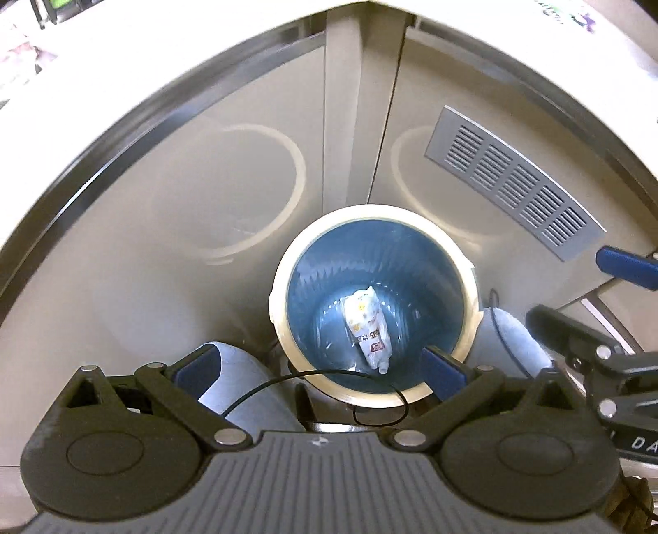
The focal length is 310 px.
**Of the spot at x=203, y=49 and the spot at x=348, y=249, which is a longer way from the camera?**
Looks like the spot at x=348, y=249.

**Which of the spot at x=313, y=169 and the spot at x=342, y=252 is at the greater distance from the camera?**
The spot at x=342, y=252 sits farther back.

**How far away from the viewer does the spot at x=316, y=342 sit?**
Estimated at 24.4 inches.

